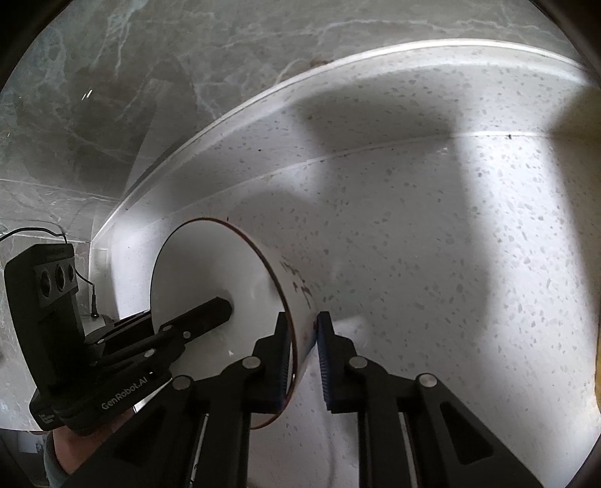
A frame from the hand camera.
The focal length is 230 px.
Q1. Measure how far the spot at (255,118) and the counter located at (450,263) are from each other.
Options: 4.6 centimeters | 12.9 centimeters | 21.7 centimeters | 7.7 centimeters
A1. 12.9 centimeters

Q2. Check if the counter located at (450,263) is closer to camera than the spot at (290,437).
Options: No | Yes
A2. Yes

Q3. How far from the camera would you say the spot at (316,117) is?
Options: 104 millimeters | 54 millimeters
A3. 104 millimeters

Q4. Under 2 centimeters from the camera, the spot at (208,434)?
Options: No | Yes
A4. No

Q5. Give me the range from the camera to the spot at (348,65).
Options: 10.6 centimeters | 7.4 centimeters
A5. 7.4 centimeters

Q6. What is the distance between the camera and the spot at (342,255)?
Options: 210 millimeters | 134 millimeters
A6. 134 millimeters

